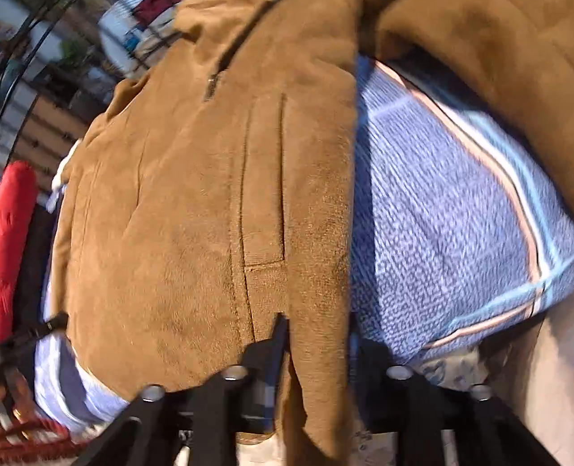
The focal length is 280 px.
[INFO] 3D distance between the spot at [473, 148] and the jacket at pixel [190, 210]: 6.1 in
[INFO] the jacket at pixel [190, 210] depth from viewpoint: 6.0 in
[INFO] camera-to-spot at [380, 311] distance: 4.2 in
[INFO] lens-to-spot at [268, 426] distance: 2.5 in
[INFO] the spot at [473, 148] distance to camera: 4.3 in
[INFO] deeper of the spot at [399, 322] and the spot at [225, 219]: the spot at [225, 219]
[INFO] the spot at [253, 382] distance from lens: 2.9 in
